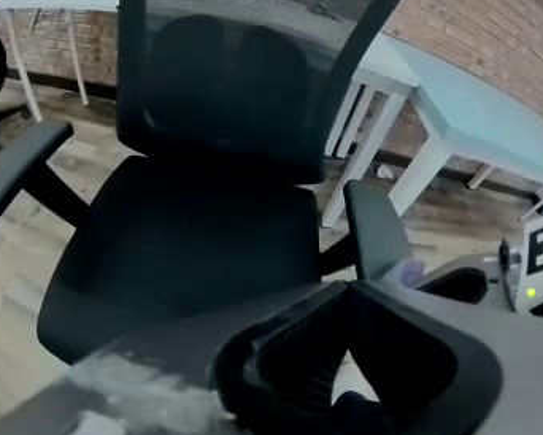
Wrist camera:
Q1. What is the depth value of the spot seen at (223, 224)? Report lengths in inches. Just the number.
A1. 19.8

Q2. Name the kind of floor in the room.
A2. light wood-look planks

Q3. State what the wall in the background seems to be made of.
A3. brick

Q4. Am I right that the spot at (475, 213) is closer to the camera than the spot at (250, 118), or not?
A4. no

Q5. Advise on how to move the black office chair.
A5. push it gently by the backrest or armrests

